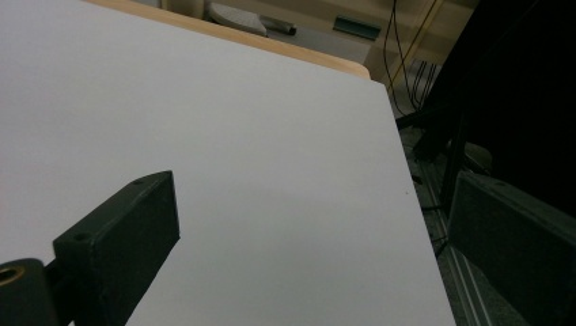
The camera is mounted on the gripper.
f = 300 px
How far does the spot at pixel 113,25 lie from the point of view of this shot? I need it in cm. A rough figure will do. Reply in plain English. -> The spot at pixel 113,25 sits 36 centimetres from the camera.
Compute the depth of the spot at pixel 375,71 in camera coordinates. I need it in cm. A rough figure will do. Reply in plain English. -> The distance between the camera and the spot at pixel 375,71 comes out to 163 centimetres.
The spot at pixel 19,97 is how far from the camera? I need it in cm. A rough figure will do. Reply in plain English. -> Seen from the camera, the spot at pixel 19,97 lies at a depth of 24 centimetres.
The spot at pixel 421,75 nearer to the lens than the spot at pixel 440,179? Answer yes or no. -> No
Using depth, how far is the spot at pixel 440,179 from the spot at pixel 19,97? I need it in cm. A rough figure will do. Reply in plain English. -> As the crow flies, the spot at pixel 440,179 to the spot at pixel 19,97 is 136 centimetres.
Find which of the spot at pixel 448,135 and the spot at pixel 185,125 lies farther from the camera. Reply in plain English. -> Of the spot at pixel 448,135 and the spot at pixel 185,125, the camera is farther from the spot at pixel 448,135.
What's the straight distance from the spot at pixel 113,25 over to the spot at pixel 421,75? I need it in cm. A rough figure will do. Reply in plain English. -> The estimated distance from the spot at pixel 421,75 to the spot at pixel 113,25 is 145 centimetres.
